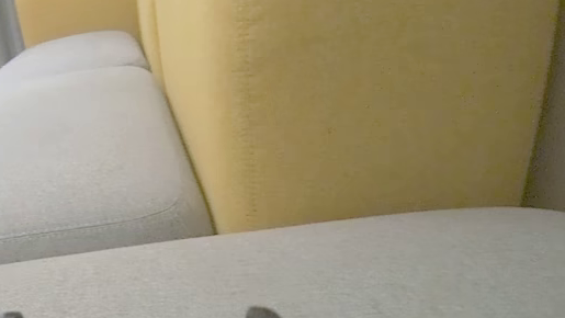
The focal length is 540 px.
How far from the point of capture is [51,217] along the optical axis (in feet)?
1.908

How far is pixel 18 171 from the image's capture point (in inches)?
26.23

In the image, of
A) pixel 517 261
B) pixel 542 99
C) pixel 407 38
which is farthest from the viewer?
pixel 542 99

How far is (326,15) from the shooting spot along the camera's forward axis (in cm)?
52.6

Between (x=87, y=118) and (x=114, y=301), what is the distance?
64.9 centimetres

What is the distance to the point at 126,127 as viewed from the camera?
0.875 m

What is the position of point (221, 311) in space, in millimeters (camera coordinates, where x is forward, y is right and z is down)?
(323, -34, 91)

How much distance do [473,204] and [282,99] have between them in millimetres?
230

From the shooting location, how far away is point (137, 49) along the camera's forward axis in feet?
6.622

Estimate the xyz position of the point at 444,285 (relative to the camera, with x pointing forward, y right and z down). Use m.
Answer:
(0.362, 0.098, 0.079)

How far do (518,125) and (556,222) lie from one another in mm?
143

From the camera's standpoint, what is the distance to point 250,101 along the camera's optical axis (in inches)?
21.50

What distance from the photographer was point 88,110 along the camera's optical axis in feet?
3.249

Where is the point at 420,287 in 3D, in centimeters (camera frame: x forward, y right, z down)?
(35.9, 8.4, 8.0)

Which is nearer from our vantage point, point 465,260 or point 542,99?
point 465,260

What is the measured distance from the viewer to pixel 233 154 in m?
0.578

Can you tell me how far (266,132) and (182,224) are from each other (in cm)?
15.6

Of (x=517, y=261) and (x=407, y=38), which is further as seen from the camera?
(x=407, y=38)

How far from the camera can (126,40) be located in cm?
233.0

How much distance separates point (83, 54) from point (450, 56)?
159.3 cm

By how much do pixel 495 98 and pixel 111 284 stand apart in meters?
0.403

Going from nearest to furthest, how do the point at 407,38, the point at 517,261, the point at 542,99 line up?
1. the point at 517,261
2. the point at 407,38
3. the point at 542,99
